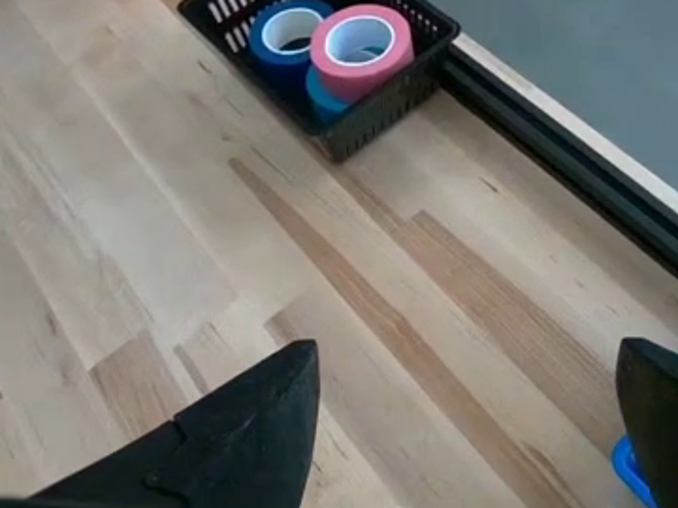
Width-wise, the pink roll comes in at 2.4 in.
